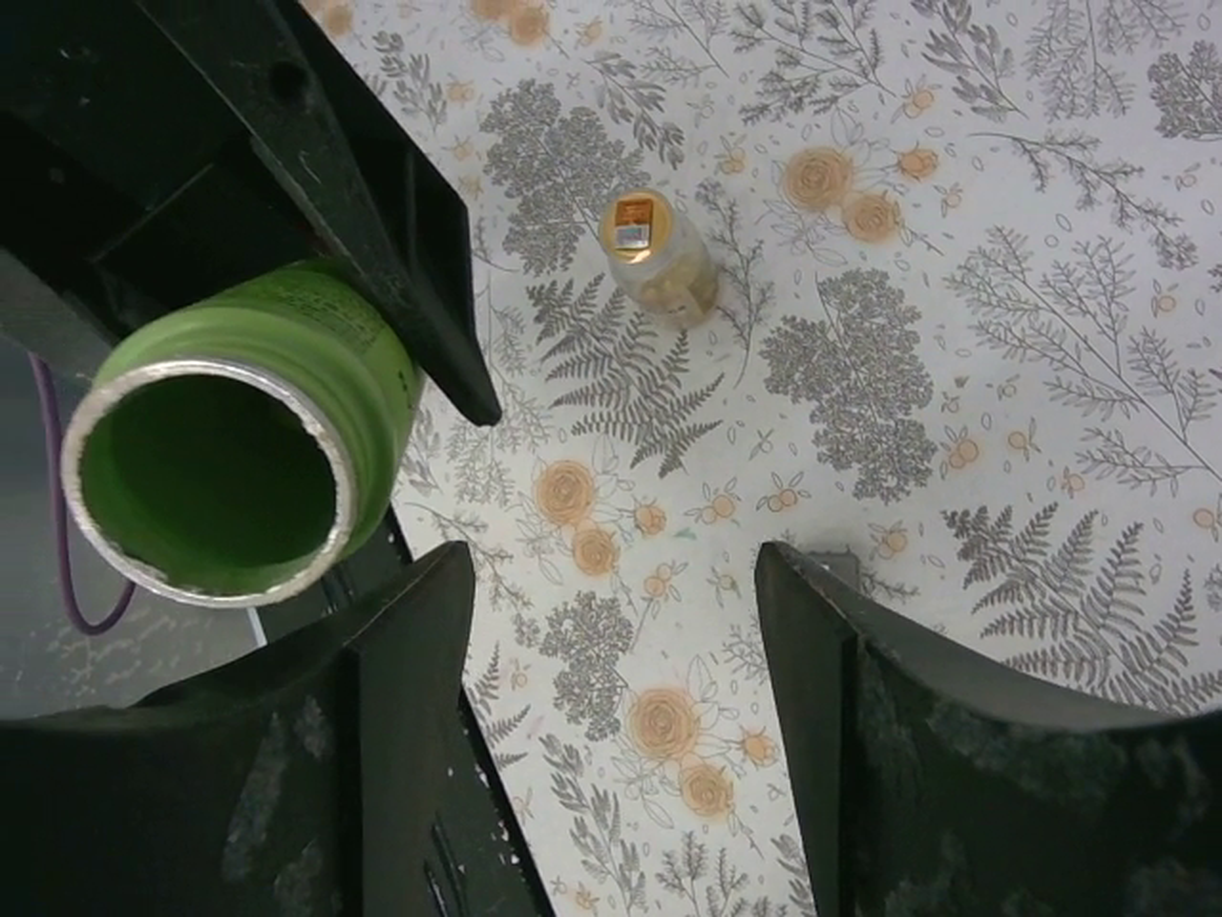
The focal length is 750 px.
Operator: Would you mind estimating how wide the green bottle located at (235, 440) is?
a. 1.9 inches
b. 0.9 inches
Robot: a
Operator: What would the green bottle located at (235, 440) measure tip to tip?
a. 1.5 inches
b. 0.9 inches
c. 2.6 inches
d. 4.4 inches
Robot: c
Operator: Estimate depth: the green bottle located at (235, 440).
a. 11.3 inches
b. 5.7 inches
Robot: b
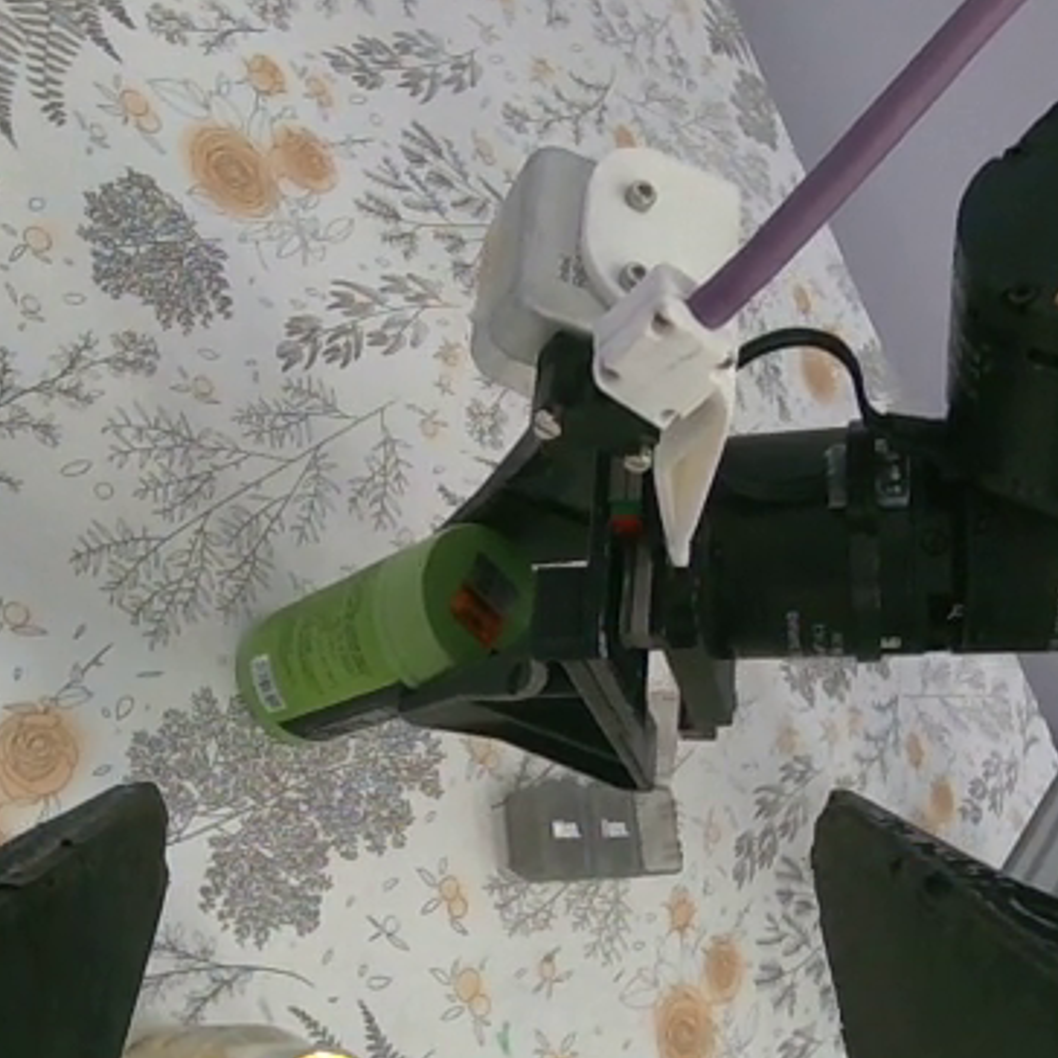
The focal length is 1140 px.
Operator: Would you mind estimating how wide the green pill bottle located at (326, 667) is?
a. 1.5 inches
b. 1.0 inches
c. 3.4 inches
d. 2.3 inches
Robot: a
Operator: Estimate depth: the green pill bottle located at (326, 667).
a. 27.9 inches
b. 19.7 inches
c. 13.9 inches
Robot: c
